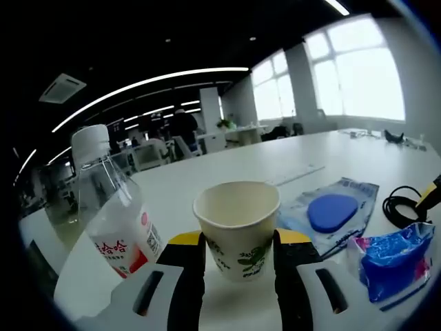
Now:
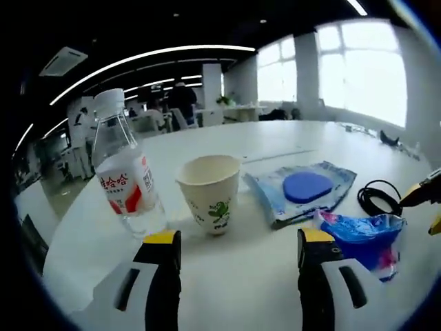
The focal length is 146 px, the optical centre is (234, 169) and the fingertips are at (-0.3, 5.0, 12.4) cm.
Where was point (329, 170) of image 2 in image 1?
[350, 187]
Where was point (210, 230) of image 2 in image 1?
[237, 279]
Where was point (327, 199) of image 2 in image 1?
[356, 222]
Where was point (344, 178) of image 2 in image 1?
[367, 193]
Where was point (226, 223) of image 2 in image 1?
[259, 269]
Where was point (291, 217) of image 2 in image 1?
[325, 252]
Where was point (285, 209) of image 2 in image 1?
[317, 244]
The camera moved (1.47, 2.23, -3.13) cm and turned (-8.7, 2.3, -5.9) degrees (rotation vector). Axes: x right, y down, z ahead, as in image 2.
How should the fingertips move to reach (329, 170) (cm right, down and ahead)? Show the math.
In image 1: (350, 187)
Lens distortion: too large to triangulate
Estimated depth ≈ 27.2 cm
Right of the camera ≈ 20.6 cm
Down from the camera ≈ 0.3 cm
Offset = (right, down, depth) - fingertips = (20.6, 0.3, 27.2) - (-0.3, 5.0, 12.4) = (20.9, -4.7, 14.8) cm
Is that point where the fingertips would close? no
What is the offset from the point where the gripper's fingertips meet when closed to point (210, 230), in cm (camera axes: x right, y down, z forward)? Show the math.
In image 1: (237, 279)
Lens distortion: too large to triangulate
Estimated depth ≈ 15.9 cm
Right of the camera ≈ -2.8 cm
Down from the camera ≈ 7.2 cm
Offset = (right, down, depth) - fingertips = (-2.8, 7.2, 15.9) - (-0.3, 5.0, 12.4) = (-2.5, 2.2, 3.5) cm
Is that point where the fingertips would close? no
